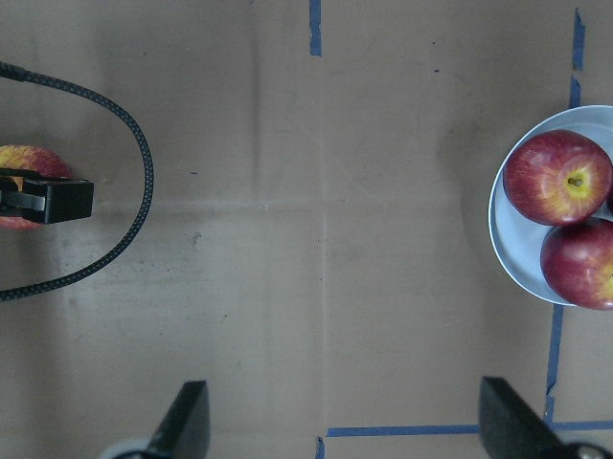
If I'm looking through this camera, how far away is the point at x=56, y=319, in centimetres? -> 42.9 centimetres
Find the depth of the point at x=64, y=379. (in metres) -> 0.440 metres
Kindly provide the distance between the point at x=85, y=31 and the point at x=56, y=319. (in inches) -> 10.7 inches
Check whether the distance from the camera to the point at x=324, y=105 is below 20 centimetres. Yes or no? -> No
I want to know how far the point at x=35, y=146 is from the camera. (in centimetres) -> 40.1 centimetres
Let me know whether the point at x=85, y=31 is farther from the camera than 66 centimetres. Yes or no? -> No
